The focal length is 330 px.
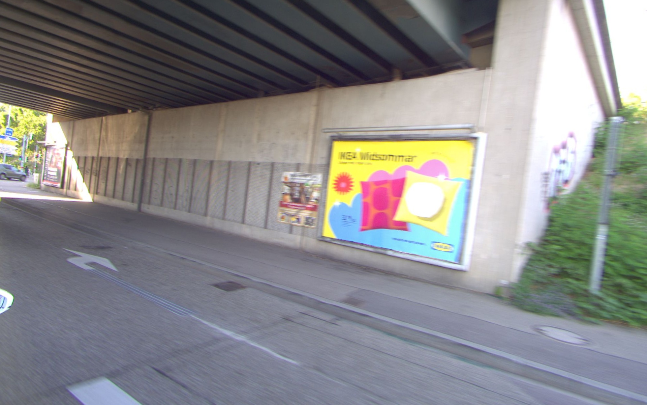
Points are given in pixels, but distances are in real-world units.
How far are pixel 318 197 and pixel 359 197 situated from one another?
138 centimetres

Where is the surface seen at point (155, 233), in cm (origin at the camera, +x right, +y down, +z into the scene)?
(-510, 62, 1003)

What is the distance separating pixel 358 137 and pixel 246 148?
441 cm

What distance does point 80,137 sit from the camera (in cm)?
1998

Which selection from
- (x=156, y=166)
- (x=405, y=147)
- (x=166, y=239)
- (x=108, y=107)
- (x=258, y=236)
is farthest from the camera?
(x=108, y=107)

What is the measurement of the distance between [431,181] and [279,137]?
5.03 metres

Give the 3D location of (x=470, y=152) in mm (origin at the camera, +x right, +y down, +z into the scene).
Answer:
(3005, -1168, 6871)

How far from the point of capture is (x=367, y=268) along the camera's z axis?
316 inches

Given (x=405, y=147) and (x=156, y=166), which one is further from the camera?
(x=156, y=166)

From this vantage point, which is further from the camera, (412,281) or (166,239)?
(166,239)

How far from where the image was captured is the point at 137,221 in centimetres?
1219

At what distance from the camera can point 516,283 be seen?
255 inches

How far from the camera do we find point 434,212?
7.28m

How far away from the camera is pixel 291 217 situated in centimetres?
972

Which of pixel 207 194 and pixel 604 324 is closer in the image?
pixel 604 324

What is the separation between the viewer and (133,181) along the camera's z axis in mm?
15691

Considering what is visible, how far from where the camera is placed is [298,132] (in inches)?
387

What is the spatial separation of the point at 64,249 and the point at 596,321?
1028 centimetres

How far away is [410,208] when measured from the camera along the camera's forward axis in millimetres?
7596

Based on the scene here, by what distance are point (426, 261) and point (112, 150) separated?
17.1m

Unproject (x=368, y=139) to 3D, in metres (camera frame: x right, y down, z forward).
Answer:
(1.09, -1.73, 8.29)

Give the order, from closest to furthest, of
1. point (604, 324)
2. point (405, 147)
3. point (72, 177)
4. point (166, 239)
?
point (604, 324), point (405, 147), point (166, 239), point (72, 177)

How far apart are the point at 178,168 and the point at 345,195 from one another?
27.0 feet
